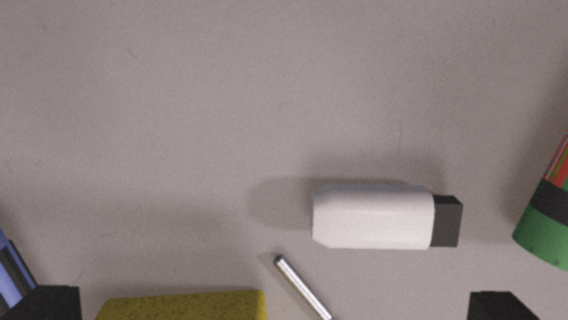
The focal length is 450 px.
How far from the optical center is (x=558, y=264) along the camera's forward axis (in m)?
0.140

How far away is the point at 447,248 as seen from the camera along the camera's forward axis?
166 mm

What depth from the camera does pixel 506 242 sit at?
0.542 ft

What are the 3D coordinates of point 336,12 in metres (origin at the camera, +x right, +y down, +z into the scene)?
(0.017, -0.046, 0.142)

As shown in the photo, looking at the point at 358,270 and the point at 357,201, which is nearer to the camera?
the point at 357,201

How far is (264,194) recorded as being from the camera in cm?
15.9

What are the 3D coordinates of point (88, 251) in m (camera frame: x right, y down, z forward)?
(-0.071, 0.033, 0.165)

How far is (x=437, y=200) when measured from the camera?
5.78 inches

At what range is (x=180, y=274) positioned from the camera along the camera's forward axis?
0.552 ft

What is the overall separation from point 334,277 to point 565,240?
0.077m

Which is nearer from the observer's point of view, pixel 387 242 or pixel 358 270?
pixel 387 242

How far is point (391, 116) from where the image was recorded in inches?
5.97

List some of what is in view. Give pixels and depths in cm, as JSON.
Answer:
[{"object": "plug", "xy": [383, 217], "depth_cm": 14.3}]

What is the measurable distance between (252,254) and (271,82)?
0.207 feet

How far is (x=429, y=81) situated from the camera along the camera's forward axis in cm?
14.8

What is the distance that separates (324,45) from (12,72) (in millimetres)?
101

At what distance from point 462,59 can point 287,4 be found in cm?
5.9
